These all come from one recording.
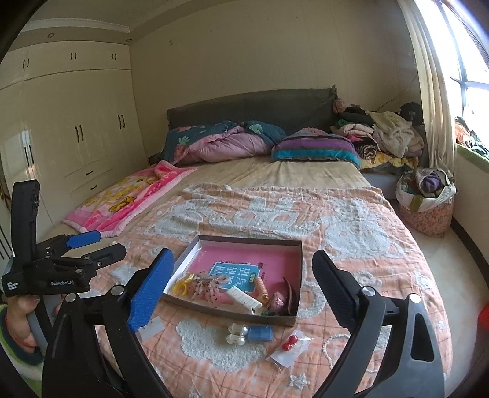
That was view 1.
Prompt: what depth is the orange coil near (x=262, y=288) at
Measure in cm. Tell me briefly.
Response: Maybe 36.2cm.

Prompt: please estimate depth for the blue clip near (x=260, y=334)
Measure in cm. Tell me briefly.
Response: Estimated at 27.0cm.

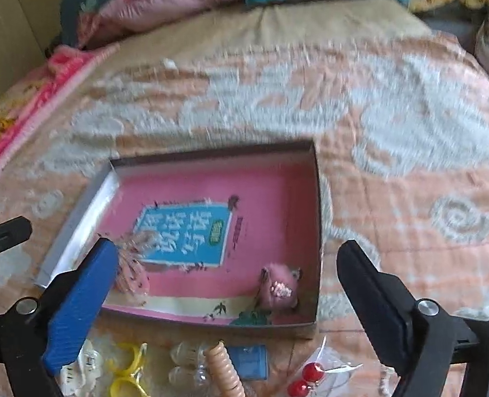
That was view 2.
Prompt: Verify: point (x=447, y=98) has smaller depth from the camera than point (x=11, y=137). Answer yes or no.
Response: yes

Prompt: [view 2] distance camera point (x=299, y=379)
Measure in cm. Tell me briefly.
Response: Approximately 20.8cm.

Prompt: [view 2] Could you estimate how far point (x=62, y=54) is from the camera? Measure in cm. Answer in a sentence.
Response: The depth is 109.0cm.

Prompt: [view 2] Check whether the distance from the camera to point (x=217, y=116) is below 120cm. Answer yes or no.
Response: yes

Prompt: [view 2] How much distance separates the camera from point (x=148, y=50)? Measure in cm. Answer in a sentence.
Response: It's about 95.6cm away.

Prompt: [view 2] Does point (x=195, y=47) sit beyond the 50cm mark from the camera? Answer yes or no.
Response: yes

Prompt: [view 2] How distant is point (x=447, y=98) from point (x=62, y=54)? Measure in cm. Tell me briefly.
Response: 143.3cm or so.

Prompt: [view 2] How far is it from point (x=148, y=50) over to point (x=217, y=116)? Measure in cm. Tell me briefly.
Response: Estimated: 65.2cm.

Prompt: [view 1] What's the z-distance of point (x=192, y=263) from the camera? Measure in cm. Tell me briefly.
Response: Somewhere near 49.0cm.

